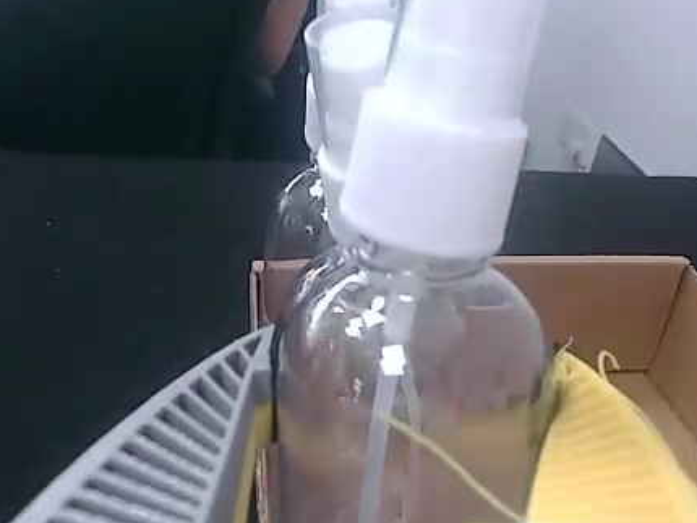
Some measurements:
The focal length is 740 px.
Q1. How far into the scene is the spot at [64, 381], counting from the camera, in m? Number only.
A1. 0.266

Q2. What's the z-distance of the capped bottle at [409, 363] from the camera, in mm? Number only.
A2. 100

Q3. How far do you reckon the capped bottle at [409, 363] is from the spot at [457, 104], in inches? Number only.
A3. 1.4

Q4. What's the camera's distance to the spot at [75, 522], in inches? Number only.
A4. 3.3

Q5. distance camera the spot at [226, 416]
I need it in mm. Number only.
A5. 106

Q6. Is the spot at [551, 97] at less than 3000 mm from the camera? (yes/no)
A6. Yes.

